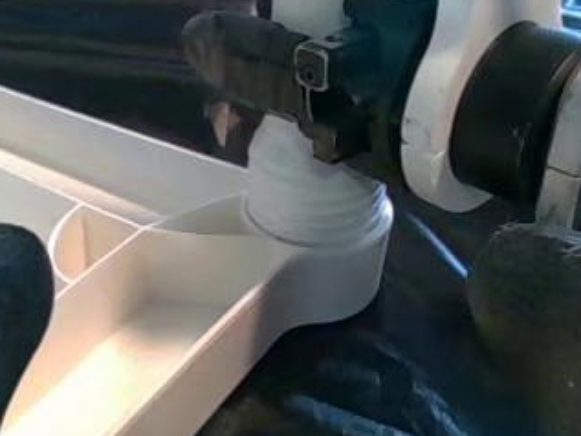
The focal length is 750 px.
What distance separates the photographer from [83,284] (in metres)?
0.232

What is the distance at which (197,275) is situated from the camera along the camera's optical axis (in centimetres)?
25.7

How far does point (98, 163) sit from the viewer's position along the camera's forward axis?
0.314 meters

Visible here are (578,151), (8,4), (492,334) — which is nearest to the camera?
(492,334)

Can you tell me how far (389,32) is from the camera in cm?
19.8

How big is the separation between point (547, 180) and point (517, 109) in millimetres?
18

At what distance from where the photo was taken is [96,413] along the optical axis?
0.720ft

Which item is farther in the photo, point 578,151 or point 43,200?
point 43,200

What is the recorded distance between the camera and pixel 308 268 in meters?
0.253

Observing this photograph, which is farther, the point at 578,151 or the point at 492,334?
the point at 578,151

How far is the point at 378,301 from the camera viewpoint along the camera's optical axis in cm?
27.5

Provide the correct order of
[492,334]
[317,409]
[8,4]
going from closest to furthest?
1. [492,334]
2. [317,409]
3. [8,4]

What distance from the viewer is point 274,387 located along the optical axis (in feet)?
0.789

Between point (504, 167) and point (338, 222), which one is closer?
point (504, 167)

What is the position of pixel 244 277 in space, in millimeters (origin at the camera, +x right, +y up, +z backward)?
(-16, -20, -255)

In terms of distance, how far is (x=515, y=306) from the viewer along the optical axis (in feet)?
0.313

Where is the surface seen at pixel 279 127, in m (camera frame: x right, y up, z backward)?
(-0.004, 0.029, -0.239)

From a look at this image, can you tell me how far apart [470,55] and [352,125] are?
0.134 ft

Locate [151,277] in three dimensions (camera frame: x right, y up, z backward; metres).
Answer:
(-0.048, -0.021, -0.258)

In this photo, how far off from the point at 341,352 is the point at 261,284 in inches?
1.53

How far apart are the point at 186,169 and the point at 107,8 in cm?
26.3

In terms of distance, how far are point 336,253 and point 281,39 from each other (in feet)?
0.251

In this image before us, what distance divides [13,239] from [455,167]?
0.428ft
